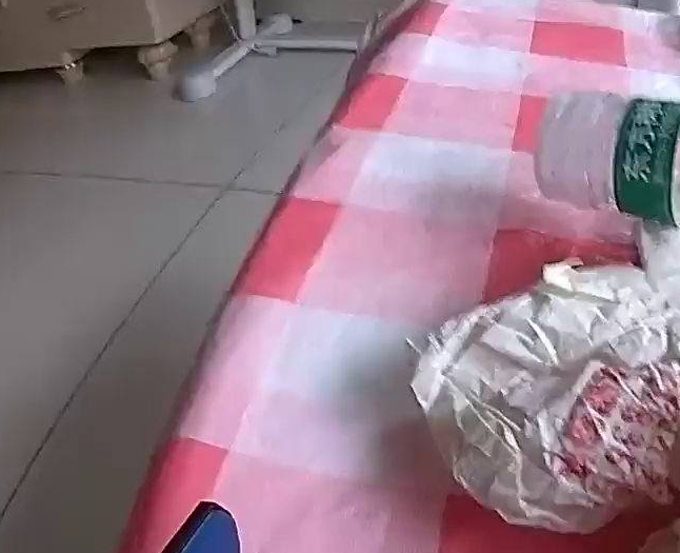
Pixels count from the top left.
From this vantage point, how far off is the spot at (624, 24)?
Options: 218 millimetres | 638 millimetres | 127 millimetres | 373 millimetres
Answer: 373 millimetres
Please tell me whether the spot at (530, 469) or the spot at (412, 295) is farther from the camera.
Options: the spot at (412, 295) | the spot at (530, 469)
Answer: the spot at (412, 295)
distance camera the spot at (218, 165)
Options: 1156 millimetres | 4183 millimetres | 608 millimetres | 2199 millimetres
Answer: 1156 millimetres
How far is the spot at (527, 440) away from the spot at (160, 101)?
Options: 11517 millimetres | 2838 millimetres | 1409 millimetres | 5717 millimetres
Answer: 1409 millimetres
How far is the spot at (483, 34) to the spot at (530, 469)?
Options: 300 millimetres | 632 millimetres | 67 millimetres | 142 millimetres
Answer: 300 millimetres
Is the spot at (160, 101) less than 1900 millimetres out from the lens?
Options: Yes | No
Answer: Yes
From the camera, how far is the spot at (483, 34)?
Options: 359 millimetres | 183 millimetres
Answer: 359 millimetres
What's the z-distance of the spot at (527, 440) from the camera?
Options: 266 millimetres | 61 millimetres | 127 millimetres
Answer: 127 millimetres
